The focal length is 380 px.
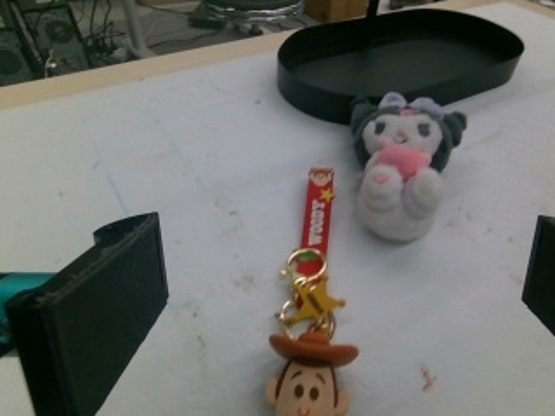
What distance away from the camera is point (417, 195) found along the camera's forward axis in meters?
0.204

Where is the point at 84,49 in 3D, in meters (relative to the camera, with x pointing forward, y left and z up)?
(1.482, 0.730, 0.603)

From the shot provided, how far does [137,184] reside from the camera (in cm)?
27.6

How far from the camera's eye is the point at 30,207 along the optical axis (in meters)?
0.261

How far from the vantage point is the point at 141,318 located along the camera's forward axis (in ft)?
0.261

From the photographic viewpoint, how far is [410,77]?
393 millimetres

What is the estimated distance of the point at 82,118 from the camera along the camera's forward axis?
33.5 cm

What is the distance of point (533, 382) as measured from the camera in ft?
0.578

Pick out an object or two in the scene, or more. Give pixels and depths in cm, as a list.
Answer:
- red strap [318,208]: 24.6 cm
- small grey-and-white plush [399,170]: 21.2 cm
- cowboy-head charm [313,383]: 15.5 cm

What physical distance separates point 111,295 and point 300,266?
0.157 meters

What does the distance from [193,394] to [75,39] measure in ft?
5.295

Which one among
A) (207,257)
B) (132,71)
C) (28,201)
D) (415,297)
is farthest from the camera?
(132,71)

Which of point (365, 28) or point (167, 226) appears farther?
point (365, 28)

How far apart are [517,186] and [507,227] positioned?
0.051 meters

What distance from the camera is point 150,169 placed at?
0.288 m

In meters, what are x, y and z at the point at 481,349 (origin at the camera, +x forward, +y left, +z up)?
(0.189, -0.107, -0.074)

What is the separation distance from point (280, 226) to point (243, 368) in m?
0.094

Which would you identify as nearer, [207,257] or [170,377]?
[170,377]
